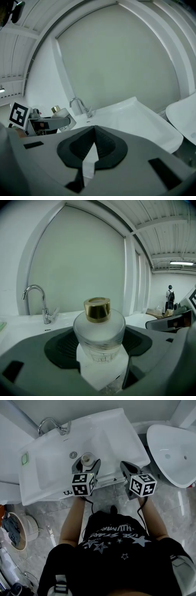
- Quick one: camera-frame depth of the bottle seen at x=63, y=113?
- approximately 6.9 inches
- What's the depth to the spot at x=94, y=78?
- approximately 28.3 inches
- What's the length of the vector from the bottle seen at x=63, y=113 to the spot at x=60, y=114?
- approximately 0.3 inches
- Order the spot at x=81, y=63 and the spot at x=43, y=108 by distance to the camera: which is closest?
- the spot at x=81, y=63
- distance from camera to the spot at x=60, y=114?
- approximately 6.7 inches
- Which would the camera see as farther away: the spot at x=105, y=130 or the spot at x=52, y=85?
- the spot at x=52, y=85
